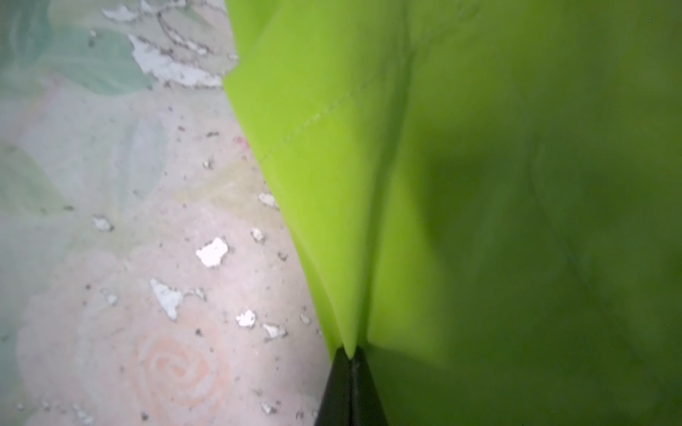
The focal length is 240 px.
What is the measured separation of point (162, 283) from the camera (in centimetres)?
9.2

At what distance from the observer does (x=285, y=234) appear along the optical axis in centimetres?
9.4

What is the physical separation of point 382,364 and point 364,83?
0.337 ft

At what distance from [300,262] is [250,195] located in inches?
1.21

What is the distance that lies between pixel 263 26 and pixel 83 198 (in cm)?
8.9

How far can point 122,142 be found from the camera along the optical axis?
88 millimetres

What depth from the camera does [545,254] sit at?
0.097 meters

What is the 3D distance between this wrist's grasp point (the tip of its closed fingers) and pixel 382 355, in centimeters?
1.6

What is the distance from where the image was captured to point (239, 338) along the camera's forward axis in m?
0.095

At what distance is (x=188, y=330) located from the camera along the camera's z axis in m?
0.094

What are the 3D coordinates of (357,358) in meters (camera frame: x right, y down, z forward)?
(0.004, 0.045, 0.086)

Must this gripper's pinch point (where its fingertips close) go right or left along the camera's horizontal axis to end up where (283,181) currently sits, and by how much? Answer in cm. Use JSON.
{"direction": "left", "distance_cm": 2.3}

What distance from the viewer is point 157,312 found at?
9.3 cm

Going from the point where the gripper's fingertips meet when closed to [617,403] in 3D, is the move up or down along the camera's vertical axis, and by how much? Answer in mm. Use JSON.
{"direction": "down", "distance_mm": 21}

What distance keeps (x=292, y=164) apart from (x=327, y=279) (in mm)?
44

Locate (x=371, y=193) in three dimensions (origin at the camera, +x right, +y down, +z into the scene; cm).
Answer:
(1.0, -1.0, 9.3)

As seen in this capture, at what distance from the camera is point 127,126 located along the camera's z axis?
0.289 ft

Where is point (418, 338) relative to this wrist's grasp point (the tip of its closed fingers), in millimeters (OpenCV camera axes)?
(30, -6, 4)

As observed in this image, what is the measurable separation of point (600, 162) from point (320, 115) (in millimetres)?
110

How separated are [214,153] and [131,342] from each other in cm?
7.5

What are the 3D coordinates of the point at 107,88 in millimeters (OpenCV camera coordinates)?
(-86, -45, 87)

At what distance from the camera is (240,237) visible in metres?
0.093
